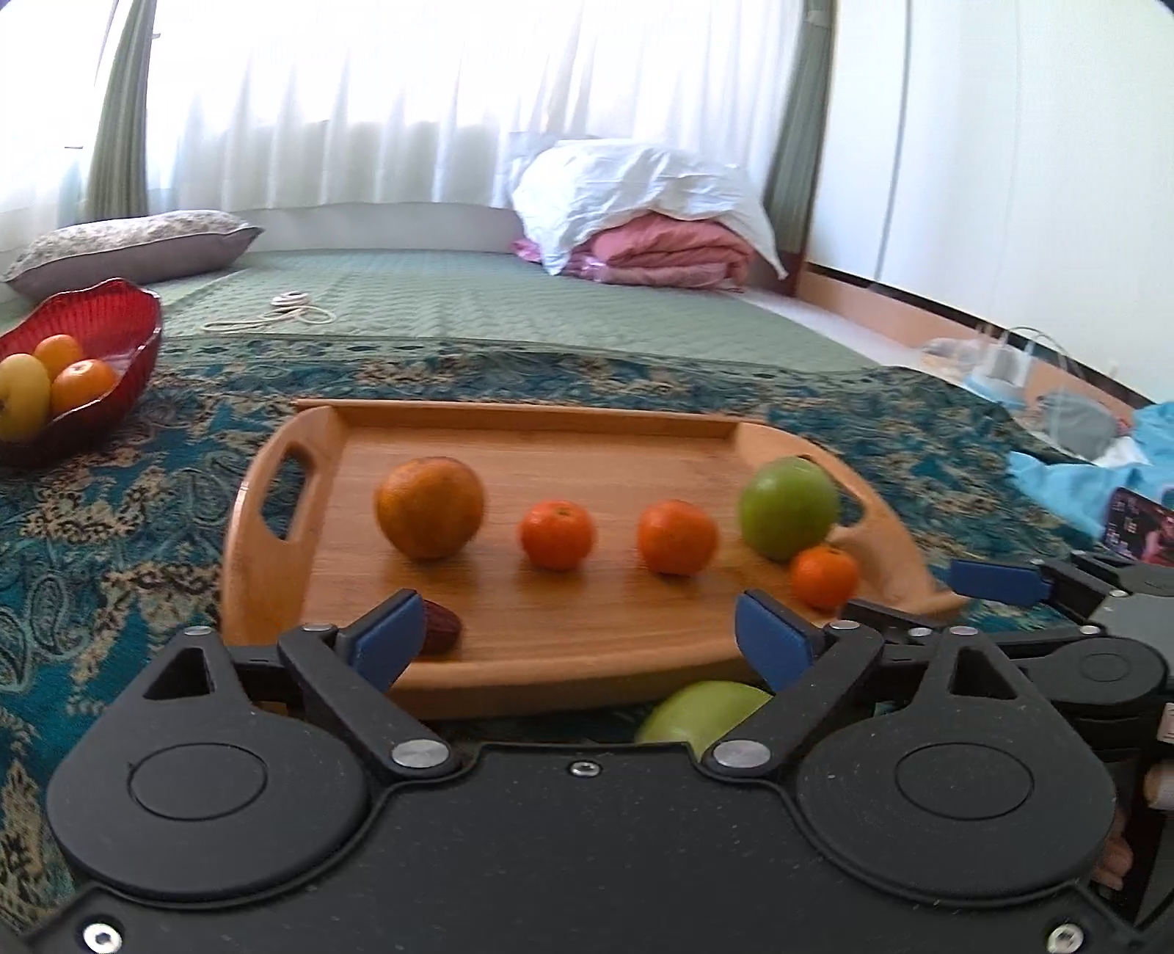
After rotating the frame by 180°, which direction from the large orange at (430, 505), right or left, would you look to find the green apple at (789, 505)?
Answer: left
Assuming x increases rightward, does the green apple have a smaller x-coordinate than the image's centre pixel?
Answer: no
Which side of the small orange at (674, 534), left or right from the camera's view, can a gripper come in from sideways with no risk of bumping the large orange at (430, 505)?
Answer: right
